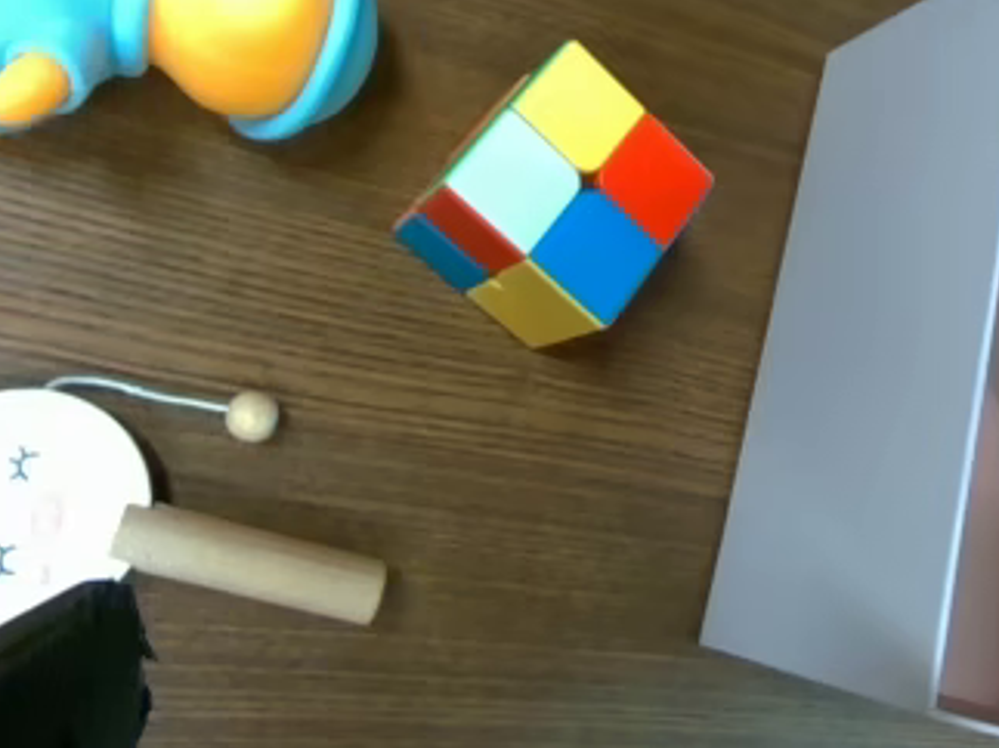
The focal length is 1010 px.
In a left-right flipped copy of this picture, which side would the colourful puzzle cube near (558, 208) be on relative to the wooden handle near (202, 551), right or left? left
Camera's view: is leftward or rightward the way to push the colourful puzzle cube near (558, 208) so it ends up touching the wooden handle near (202, 551)? leftward
